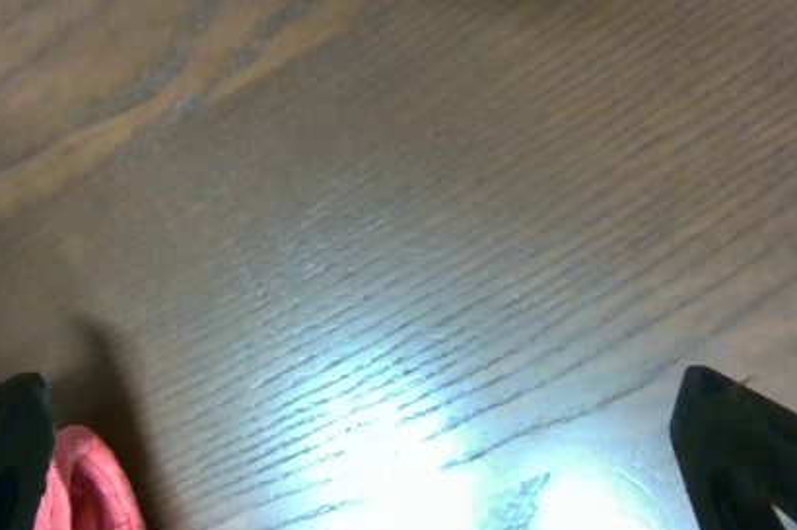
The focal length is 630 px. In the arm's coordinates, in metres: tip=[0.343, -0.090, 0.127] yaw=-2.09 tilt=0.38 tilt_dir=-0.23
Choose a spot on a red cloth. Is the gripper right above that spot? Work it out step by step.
Red cloth: pixel (88, 507)
Spot straight below the gripper: (402, 261)
Error right in the image ≈ -0.120 m
Error up in the image ≈ -0.100 m
Image right, in the arm's axes = (cos(yaw), sin(yaw)) = (cos(-2.09), sin(-2.09)) = (-0.496, -0.868)
Image up, in the arm's axes = (-sin(yaw), cos(yaw)) = (0.868, -0.496)
Move = error right × image right + error up × image up = -0.120 × (-0.496, -0.868) + (-0.100) × (0.868, -0.496) = (-0.027, 0.154) m
Target = tip + move = (0.343, -0.090) + (-0.027, 0.154) = (0.316, 0.064) m
Length of the move = √((-0.027)² + 0.154²) = 0.156 m
Lined up (within 0.02 m)? 0.156 ≥ 0.02, so no
